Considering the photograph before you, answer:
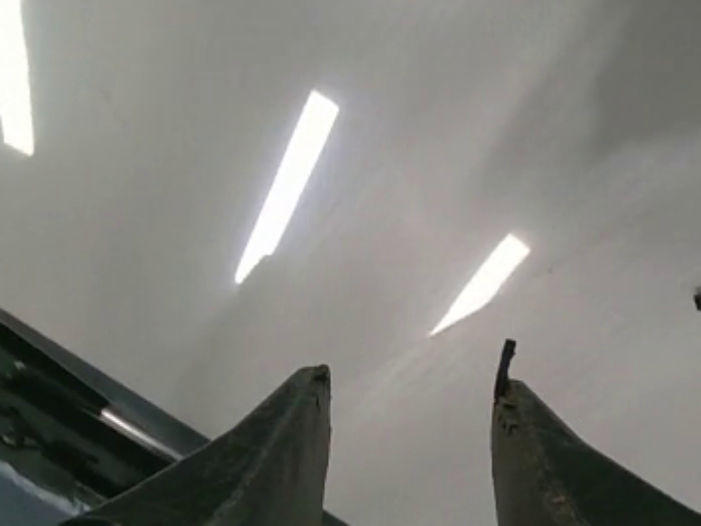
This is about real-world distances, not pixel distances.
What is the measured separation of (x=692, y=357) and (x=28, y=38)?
7.56 inches

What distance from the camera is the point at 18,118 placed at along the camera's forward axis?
23.9cm

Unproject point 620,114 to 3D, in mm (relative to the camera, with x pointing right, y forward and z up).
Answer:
(56, 159, 31)

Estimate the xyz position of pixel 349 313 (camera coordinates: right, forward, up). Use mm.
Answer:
(0, 234, -15)

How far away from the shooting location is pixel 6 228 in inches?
11.03

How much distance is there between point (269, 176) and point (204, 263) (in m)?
0.05

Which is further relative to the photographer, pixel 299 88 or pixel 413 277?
pixel 413 277

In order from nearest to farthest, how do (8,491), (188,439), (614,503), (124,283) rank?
(614,503) < (124,283) < (188,439) < (8,491)

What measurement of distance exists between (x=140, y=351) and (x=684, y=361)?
0.19 meters

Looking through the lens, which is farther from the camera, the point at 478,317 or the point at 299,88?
the point at 478,317

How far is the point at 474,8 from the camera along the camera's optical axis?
157mm

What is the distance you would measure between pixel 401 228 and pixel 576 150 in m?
0.05

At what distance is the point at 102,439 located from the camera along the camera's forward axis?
354 mm

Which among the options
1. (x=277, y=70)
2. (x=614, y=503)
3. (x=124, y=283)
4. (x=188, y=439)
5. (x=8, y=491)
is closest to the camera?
(x=614, y=503)

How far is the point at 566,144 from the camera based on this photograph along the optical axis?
16.8cm

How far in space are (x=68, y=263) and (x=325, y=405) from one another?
16.5 centimetres

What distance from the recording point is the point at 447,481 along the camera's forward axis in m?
0.27

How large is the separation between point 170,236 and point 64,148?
3.9cm

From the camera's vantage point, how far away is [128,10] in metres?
0.20

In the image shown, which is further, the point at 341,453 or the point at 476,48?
the point at 341,453

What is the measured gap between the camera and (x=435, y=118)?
0.583 feet

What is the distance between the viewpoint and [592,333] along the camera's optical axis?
0.20 metres

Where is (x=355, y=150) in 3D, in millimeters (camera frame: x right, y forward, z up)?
(2, 193, 27)
